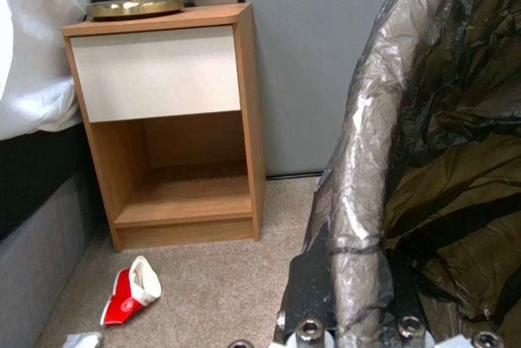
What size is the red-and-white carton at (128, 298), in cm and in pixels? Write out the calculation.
Physical span: about 9.2 cm
Edges: (115, 280), (138, 312)
Span in the image = sqrt((138 - 115)^2 + (312 - 280)^2) = 39 px
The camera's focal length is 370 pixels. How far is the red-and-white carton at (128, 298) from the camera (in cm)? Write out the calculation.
Distance from the camera = focal length * physical span / span in the image = 370 * 9.2 / 39 = 87.3 cm
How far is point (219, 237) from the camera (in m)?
1.02
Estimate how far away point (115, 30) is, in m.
0.78
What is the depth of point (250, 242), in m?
1.00
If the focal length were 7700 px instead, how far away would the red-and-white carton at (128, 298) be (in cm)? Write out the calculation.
Distance from the camera = focal length * physical span / span in the image = 7700 * 9.2 / 39 = 1816.4 cm
